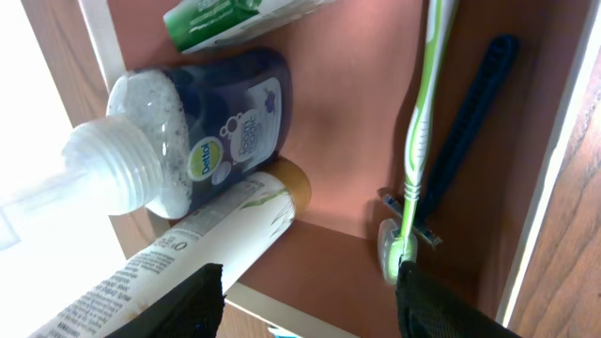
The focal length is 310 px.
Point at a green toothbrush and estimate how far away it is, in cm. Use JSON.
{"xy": [441, 28], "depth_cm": 14.1}
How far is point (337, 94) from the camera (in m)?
0.194
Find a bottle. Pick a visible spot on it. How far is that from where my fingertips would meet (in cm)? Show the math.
Where the fingertips would meet: pixel (299, 277), depth ~ 9.5 cm
Bottle: pixel (192, 127), depth ~ 13.8 cm
Forward = object depth - fingertip depth = 13.8 - 9.5 = 4.3 cm
Right of the fingertips ~ -4.9 cm
Down from the fingertips ~ -5.3 cm
Straight-line distance = sqrt(forward**2 + right**2 + down**2) = sqrt(4.3**2 + (-4.9)**2 + (-5.3)**2) = 8.4 cm
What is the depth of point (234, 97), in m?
0.157
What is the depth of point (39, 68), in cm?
36.2
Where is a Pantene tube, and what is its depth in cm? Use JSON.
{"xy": [223, 236], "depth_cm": 16.2}
